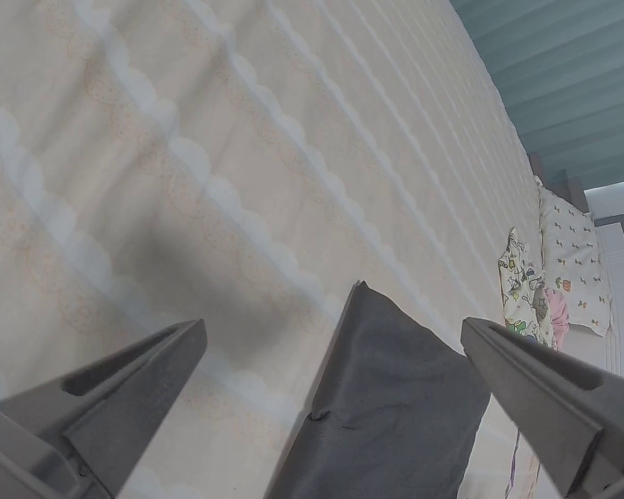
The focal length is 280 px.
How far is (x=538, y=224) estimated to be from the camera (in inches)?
38.43

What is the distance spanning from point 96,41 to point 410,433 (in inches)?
14.67

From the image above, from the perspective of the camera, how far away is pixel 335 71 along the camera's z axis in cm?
23.2

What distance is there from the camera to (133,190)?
0.126 metres

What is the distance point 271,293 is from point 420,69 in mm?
421

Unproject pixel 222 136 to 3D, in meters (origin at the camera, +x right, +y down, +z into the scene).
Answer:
(-0.057, -0.068, 0.160)

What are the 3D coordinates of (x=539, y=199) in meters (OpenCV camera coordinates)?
(1.104, -0.193, 1.091)

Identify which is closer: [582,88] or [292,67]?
[292,67]

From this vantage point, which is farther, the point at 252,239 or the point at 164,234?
the point at 252,239

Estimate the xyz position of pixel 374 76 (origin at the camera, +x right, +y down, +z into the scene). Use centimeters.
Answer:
(7.2, -19.8, 27.6)

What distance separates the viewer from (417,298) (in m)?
0.286

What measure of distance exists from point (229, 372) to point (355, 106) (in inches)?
9.68

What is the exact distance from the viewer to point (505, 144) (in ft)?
2.461

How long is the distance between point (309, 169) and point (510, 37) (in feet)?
4.904

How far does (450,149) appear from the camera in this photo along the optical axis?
0.394m

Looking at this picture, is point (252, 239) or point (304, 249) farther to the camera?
point (304, 249)

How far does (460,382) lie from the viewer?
11.89 inches

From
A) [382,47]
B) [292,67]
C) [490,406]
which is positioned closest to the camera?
[292,67]

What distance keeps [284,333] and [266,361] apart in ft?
0.069

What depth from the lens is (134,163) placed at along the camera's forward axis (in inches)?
4.95

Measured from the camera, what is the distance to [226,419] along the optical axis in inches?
5.88

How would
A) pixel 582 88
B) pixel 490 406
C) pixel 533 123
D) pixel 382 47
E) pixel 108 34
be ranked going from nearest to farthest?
pixel 108 34 → pixel 382 47 → pixel 490 406 → pixel 582 88 → pixel 533 123

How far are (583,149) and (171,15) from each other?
1.955 meters
